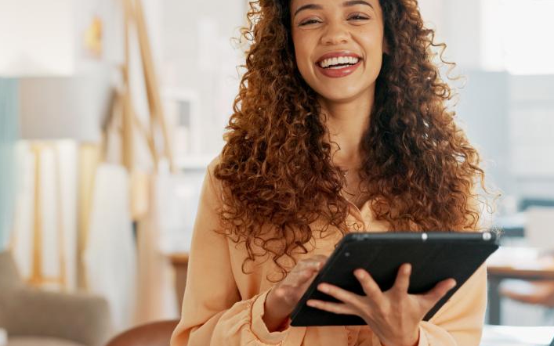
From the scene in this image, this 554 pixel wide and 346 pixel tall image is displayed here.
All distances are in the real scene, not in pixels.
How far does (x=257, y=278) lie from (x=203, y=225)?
0.13 meters

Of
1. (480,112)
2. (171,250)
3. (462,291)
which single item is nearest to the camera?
(462,291)

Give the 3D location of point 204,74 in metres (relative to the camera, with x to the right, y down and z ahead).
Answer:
(-0.49, -0.66, 5.77)

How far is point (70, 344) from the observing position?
154 inches

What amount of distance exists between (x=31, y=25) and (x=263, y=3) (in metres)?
3.54

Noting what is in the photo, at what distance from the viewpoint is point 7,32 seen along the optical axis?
470 centimetres

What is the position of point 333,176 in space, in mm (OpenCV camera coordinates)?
(98, 6, 1487)

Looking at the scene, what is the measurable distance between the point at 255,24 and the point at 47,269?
3.64 meters

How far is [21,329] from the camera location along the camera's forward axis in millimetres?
4161

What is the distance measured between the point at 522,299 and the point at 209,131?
2.38m

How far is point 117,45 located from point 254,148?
3972 millimetres

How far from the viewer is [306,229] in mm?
1439

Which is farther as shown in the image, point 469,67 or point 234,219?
point 469,67

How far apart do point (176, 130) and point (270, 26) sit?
157 inches

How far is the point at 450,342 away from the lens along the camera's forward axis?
136 cm

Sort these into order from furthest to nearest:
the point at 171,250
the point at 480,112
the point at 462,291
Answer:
the point at 480,112 → the point at 171,250 → the point at 462,291

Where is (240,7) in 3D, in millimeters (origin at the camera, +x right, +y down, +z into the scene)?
(-257, -1181, 6114)

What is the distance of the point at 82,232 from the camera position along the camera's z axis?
200 inches

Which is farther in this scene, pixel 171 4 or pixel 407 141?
pixel 171 4

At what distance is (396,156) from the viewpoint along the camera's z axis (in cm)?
153

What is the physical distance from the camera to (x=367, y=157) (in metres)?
1.54

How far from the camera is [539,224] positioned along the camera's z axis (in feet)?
14.5

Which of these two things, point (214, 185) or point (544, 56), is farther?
point (544, 56)
